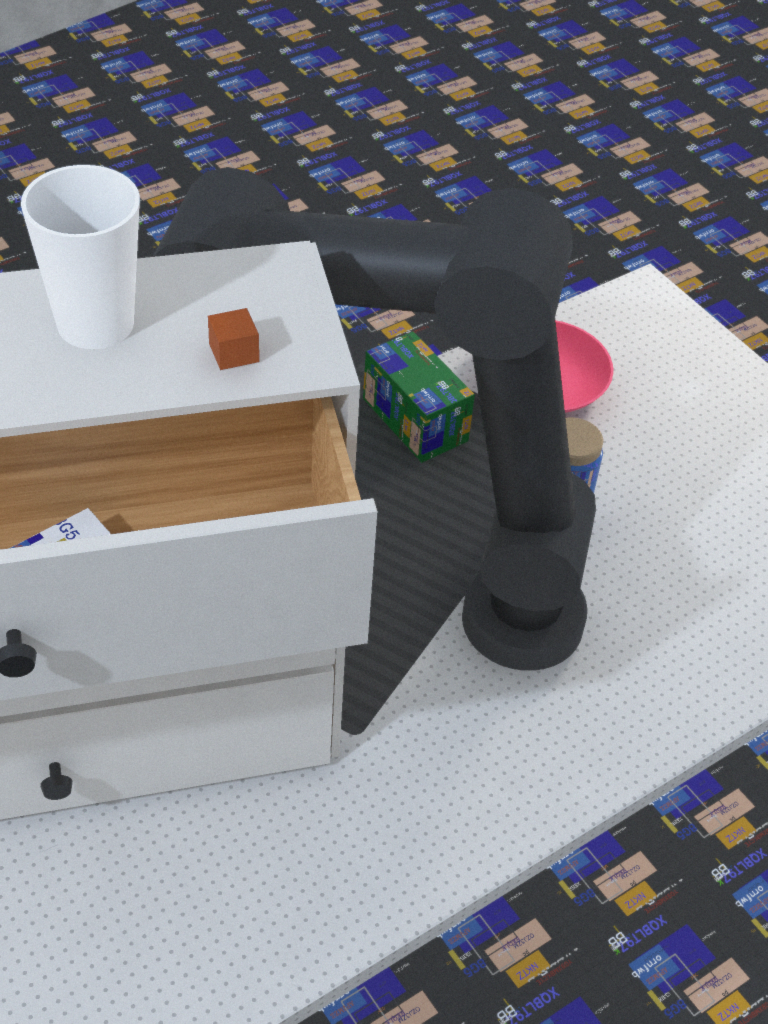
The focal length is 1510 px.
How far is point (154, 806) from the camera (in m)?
1.397
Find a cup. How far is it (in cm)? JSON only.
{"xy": [89, 261], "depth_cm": 101.1}
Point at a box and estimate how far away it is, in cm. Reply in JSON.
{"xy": [418, 396], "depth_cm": 166.3}
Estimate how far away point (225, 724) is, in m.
1.336
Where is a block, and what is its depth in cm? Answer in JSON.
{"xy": [233, 338], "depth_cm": 105.6}
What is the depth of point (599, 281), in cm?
335.5
